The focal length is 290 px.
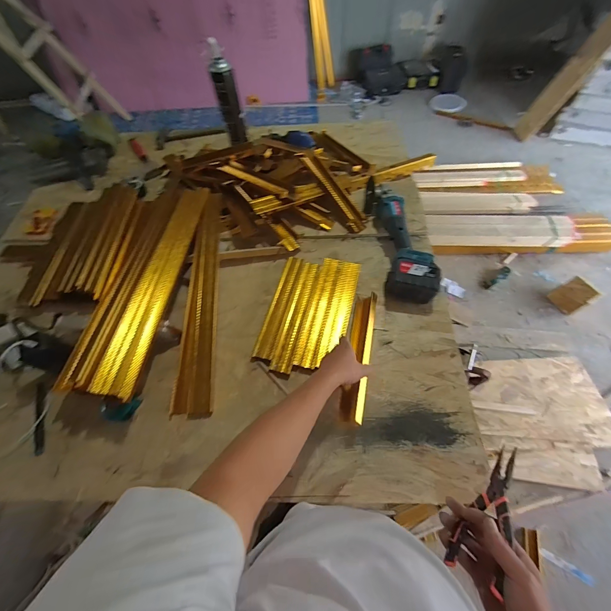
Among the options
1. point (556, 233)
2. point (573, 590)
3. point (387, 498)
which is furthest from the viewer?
point (556, 233)

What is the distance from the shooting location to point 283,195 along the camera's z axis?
762mm

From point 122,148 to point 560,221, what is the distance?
7.346ft

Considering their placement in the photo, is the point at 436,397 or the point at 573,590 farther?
the point at 573,590

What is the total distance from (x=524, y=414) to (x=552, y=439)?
0.131 meters

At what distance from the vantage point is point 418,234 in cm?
82.8

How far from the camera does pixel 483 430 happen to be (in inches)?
51.71

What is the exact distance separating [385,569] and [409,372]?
406mm

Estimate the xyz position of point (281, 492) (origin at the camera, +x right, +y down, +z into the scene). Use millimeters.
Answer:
(-46, 353, 538)

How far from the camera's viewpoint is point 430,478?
536 millimetres

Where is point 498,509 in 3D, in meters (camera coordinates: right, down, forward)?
(0.268, 0.283, 0.396)

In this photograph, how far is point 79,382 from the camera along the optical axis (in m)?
0.533

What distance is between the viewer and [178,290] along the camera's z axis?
78.4cm

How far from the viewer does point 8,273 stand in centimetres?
81.1

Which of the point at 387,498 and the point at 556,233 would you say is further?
the point at 556,233

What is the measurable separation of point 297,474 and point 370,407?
0.651 ft

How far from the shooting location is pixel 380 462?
1.833ft

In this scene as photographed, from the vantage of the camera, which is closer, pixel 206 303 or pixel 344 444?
pixel 344 444

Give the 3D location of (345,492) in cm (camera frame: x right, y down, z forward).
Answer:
(7.6, 35.6, 54.5)

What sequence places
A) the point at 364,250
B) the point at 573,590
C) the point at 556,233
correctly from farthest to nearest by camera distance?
the point at 556,233 → the point at 573,590 → the point at 364,250

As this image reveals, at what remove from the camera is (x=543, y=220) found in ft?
5.464

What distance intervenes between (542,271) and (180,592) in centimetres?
224.4

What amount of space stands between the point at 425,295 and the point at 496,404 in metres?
1.006
